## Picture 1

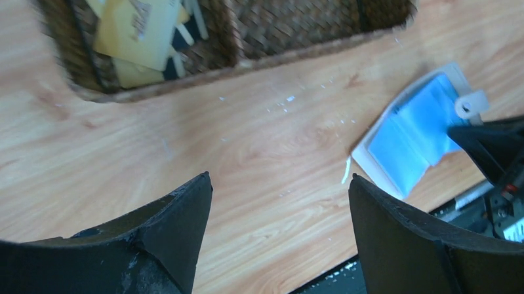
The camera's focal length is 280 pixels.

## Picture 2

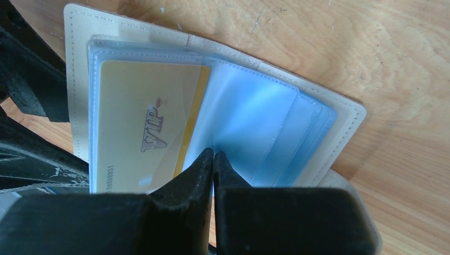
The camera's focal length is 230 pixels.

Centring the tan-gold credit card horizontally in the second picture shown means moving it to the right.
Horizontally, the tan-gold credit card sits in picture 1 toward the left.
